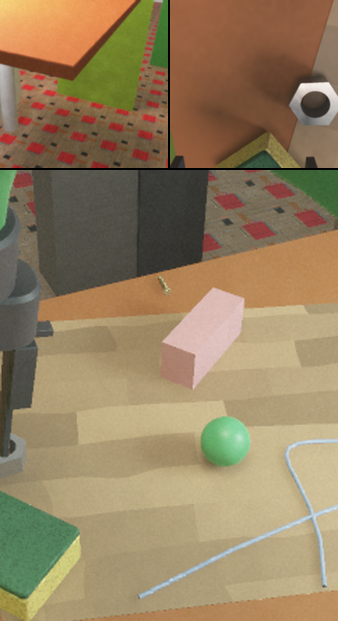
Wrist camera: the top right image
(1) How far vertically does the nut sit from the gripper's forward line, in the gripper's own frame?
Solution: up by 1.7 cm
(2) How far does the nut sit to either side of the jaws?
(A) left by 5.1 cm
(B) right by 5.1 cm
Solution: B
(3) Ignoring left-right and up-down, how far ahead of the fingers along the gripper's pointing direction is the nut?
(A) 3.6 cm
(B) 1.7 cm
Solution: A
